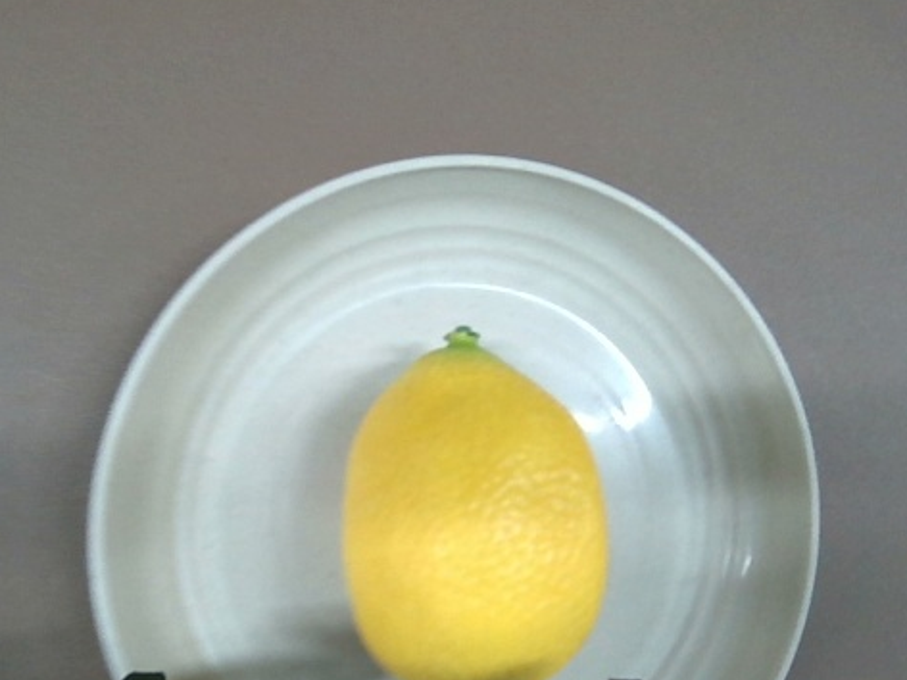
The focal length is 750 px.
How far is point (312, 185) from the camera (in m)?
0.207
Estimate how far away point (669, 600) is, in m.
0.217
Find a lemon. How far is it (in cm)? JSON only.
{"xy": [475, 523], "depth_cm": 14.8}
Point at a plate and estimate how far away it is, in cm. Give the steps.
Pixel: (227, 521)
Opposite edges: (89, 520), (819, 520)
Span in pixels = 819 − 89 = 730 px
Physical span ≈ 18.8 cm
Distance from the camera = focal length × physical span / span in pixels = 750 × 18.8 / 730 = 19.3 cm
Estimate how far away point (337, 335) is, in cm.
20.2
